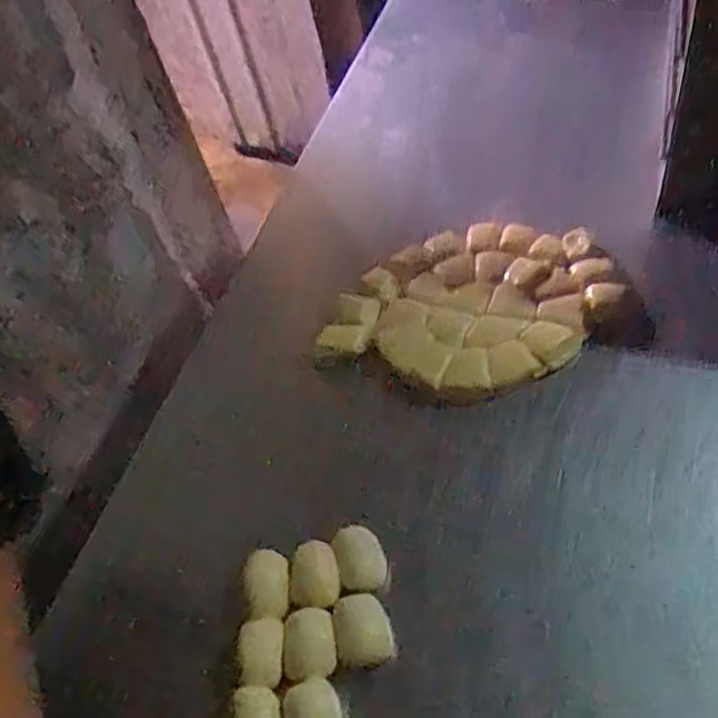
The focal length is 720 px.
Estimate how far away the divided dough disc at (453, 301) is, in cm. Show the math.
Edges: (317, 359), (608, 254)
Real span ≈ 27.1 cm
Span in the image = sqrt((608 - 317)^2 + (359 - 254)^2) = 309 px
Depth = focal length * real span / span in the image = 720 * 27.1 / 309 = 63.1 cm
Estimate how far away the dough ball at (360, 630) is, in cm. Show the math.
Edges: (364, 593), (364, 668)
Real span ≈ 5.0 cm
Span in the image = 668 - 593 = 75 px
Depth = focal length * real span / span in the image = 720 * 5.0 / 75 = 48.0 cm
